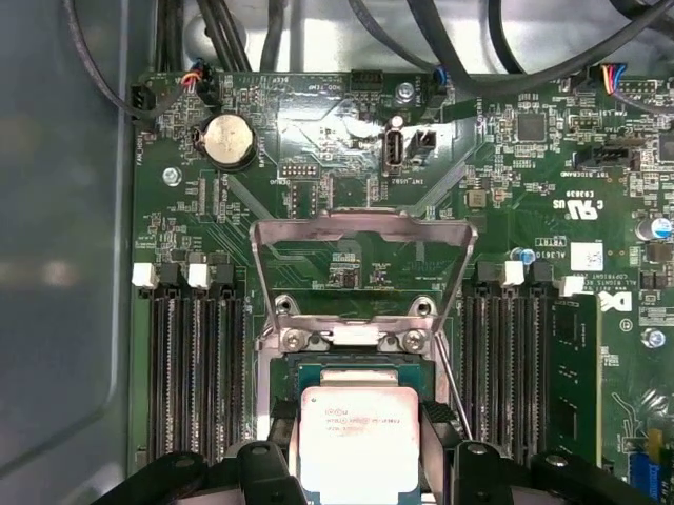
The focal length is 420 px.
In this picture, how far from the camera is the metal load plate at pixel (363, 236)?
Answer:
0.169 meters.
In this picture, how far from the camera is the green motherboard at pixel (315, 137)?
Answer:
0.171 meters.
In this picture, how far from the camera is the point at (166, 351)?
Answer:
0.165 meters.
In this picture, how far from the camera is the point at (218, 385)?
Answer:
0.166 meters.
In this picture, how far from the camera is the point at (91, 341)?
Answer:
0.146 meters.
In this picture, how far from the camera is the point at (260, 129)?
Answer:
0.171 meters.
